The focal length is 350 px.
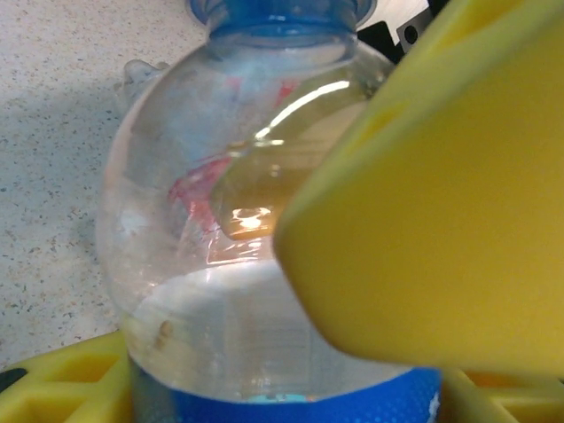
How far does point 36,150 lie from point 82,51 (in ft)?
0.429

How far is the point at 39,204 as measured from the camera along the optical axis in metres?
0.242

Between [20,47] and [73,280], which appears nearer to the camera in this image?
[73,280]

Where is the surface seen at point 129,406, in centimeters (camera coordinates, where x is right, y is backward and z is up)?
(-2.8, -6.2, -3.5)

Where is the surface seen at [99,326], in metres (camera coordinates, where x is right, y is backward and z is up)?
(-0.115, -0.217, -0.073)

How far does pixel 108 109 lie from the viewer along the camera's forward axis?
0.310 metres

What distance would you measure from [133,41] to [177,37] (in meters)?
0.056

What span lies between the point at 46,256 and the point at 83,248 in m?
0.022

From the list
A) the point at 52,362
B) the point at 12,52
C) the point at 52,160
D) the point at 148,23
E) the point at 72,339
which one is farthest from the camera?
the point at 148,23

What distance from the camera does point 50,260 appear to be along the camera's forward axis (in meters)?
0.226

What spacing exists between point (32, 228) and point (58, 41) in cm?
20.5

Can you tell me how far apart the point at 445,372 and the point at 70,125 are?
1.050 feet

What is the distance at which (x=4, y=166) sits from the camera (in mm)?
246

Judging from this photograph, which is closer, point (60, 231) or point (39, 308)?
point (39, 308)

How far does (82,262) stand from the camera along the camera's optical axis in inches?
9.19

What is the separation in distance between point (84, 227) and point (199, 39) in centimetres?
28.9

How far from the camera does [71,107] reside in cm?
29.5

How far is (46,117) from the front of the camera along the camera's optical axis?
0.280 metres

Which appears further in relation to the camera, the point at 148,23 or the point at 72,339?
the point at 148,23

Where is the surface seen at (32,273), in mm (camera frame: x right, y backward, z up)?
(-158, -217, -39)

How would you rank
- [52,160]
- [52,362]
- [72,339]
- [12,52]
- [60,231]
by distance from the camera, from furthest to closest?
[12,52], [52,160], [60,231], [72,339], [52,362]

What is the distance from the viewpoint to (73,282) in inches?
8.84

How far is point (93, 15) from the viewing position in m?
0.367
